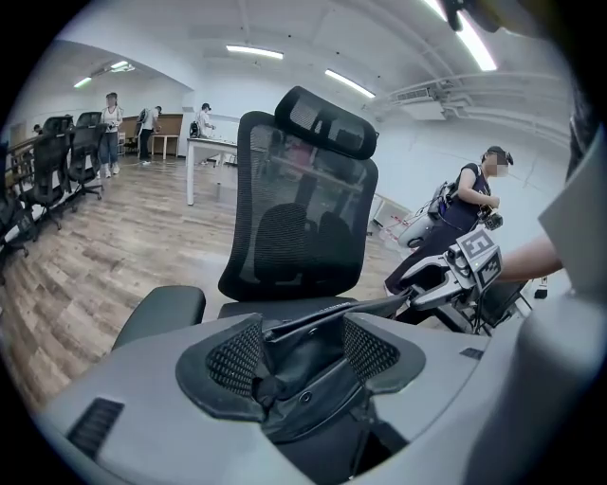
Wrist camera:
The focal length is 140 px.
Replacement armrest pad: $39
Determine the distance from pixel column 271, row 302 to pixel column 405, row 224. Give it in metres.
2.88 meters.
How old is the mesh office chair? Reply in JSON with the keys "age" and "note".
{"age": null, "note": "The chair's age can't be told from the photo."}
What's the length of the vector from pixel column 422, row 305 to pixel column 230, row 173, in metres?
3.93 meters.
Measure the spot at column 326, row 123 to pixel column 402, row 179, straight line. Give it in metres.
3.50 meters.
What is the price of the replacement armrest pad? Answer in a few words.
$39
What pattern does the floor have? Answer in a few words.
Wood-look planks
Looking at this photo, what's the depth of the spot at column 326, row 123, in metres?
0.40 meters.
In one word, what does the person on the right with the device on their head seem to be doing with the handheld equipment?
Operating
